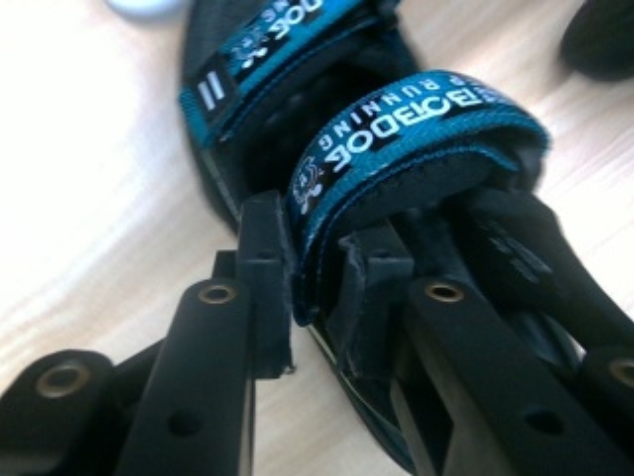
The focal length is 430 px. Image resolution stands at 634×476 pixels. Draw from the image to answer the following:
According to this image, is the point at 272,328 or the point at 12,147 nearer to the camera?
the point at 272,328

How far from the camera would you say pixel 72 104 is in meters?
0.161

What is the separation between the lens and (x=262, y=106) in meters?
0.114

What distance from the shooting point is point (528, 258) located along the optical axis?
0.095 metres

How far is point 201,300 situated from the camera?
2.89 inches

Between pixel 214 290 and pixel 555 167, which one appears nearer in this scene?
pixel 214 290

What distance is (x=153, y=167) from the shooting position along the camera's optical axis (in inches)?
6.46

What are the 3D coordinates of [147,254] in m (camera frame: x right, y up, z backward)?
(-0.067, -0.007, -0.163)

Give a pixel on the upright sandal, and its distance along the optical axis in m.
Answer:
(413,139), 0.093 m

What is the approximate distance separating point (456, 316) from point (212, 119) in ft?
0.263

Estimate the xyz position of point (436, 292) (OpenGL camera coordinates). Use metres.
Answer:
(0.021, -0.010, -0.080)

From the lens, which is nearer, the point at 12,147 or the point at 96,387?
the point at 96,387

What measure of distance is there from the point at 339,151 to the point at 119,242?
107mm

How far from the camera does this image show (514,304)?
9.4 cm

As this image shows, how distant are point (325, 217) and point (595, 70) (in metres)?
0.139

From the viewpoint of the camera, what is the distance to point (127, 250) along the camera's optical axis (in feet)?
0.533

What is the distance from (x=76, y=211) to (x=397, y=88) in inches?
5.13

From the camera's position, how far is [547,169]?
179mm
